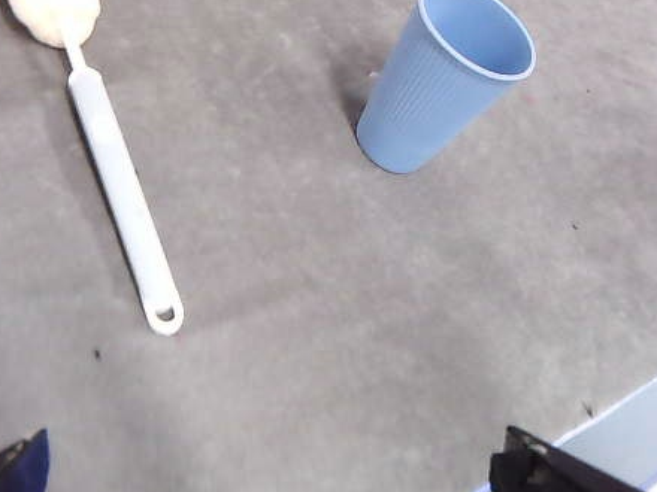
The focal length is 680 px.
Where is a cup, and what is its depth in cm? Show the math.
Pixel: (478, 32)
Opposite edges: (388, 57), (489, 106)
Size in the image = √((489 - 388)² + (106 - 57)²) = 112 px
True size ≈ 7.2 cm
Depth = focal length × true size / size in the image = 680 × 7.2 / 112 = 43.7 cm
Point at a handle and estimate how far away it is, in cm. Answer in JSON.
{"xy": [160, 295], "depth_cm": 35.6}
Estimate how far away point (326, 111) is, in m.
0.488
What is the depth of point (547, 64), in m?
0.631
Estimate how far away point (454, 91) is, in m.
0.415
